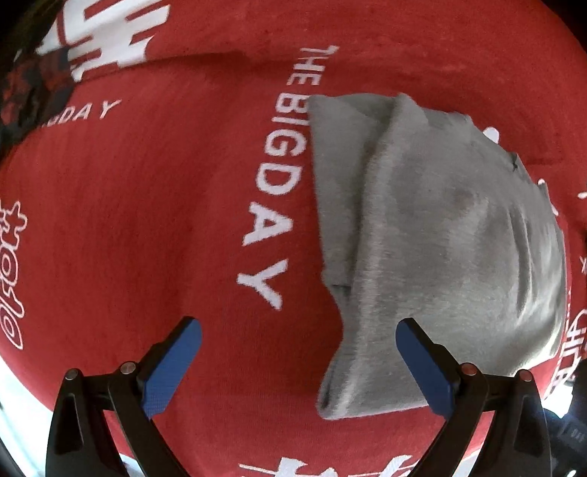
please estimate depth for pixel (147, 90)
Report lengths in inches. Roughly 7.0 inches from the viewpoint.
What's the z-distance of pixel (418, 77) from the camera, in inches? That's 7.3 inches.
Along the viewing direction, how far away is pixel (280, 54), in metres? Around 0.191 metres.
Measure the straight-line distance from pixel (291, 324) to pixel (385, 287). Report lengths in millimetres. Around 69 millimetres, point to point.
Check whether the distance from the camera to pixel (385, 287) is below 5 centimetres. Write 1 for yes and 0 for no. 0
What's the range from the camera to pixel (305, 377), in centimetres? Depth: 14.4 centimetres.
